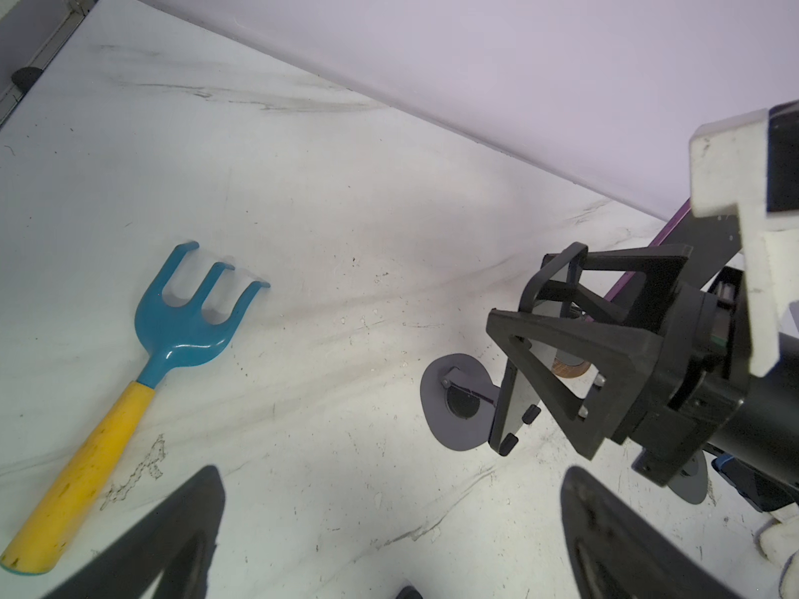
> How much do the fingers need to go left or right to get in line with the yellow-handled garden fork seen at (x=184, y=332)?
Left by 155 millimetres
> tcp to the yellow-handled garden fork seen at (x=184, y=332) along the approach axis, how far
146 millimetres
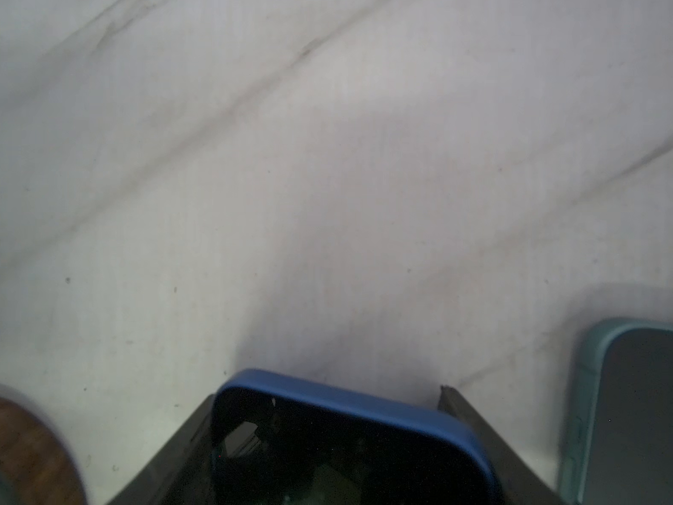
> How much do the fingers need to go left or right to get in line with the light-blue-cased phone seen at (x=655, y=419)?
Right by 96 millimetres
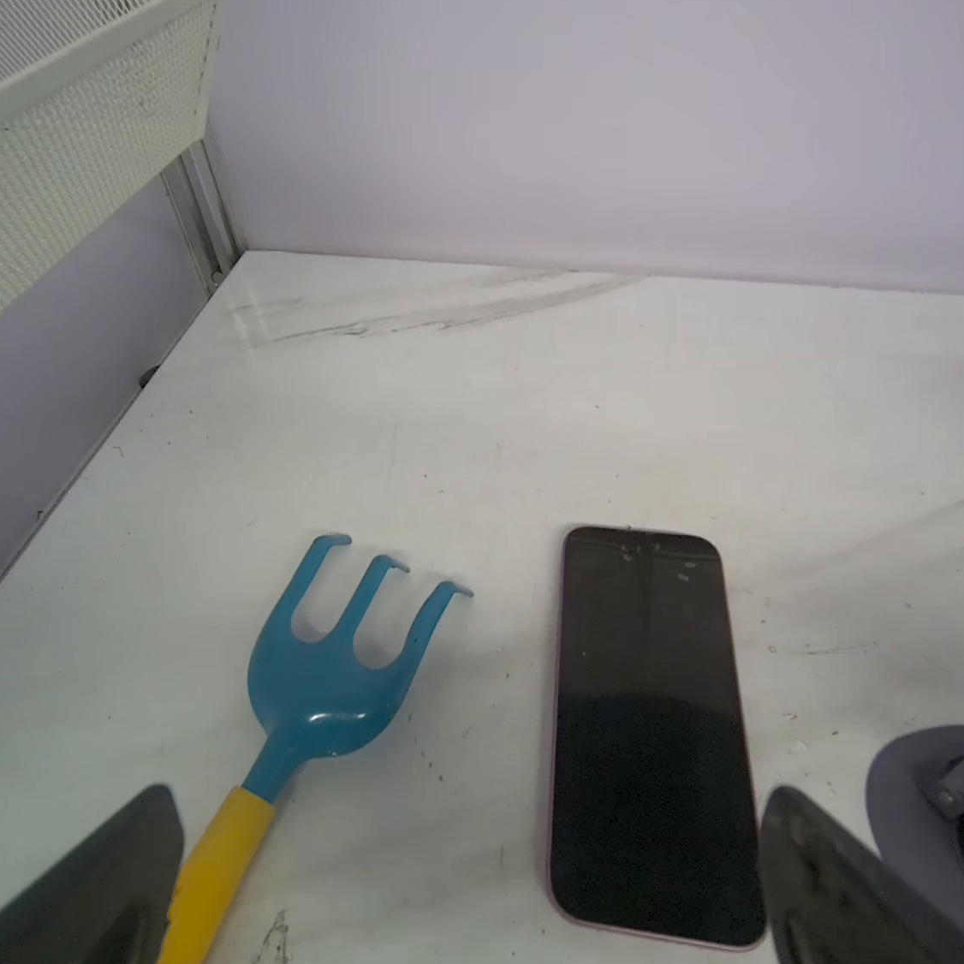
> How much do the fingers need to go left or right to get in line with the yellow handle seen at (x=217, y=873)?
Left by 83 millimetres
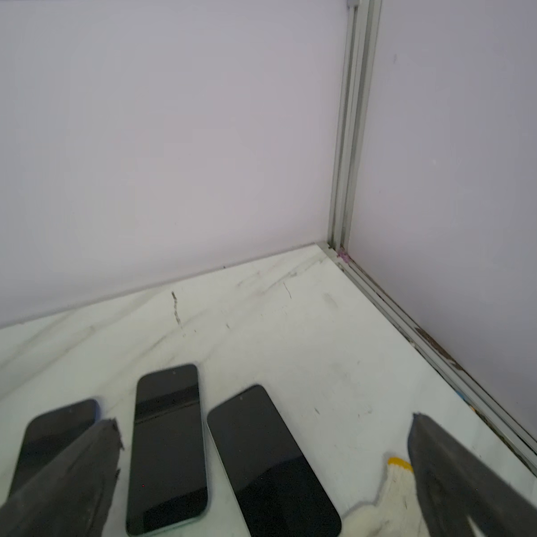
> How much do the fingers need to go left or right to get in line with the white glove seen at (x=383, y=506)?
Right by 104 millimetres
